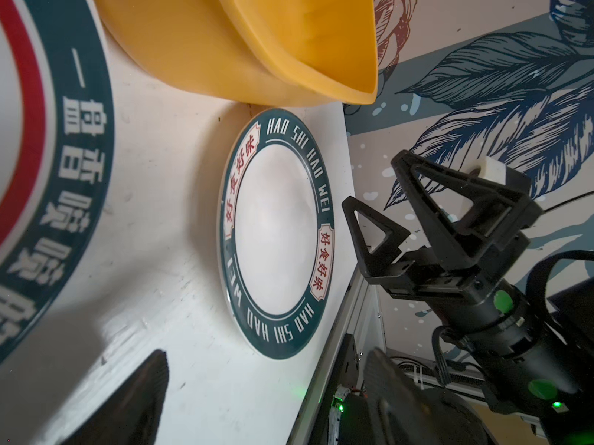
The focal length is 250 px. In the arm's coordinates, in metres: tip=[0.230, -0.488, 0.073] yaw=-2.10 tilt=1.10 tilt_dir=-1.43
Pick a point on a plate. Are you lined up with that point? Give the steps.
Plate: pixel (275, 218)
Going straight down, the gripper lands at: (166, 334)
Error right in the picture ~ 0.101 m
Error up in the picture ~ 0.064 m
Picture right, in the arm's axes = (cos(yaw), sin(yaw)) = (cos(-2.10), sin(-2.10)) = (-0.505, -0.863)
Picture up, in the arm's axes = (-sin(yaw), cos(yaw)) = (0.863, -0.505)
Move = error right * picture right + error up * picture up = 0.101 * (-0.505, -0.863) + 0.064 * (0.863, -0.505) = (0.004, -0.119) m
New position = tip + move = (0.230, -0.488) + (0.004, -0.119) = (0.234, -0.607) m
Length of the move = sqrt(0.004**2 + (-0.119)**2) = 0.119 m
Lined up (within 0.02 m)? 0.119 >= 0.02, so no
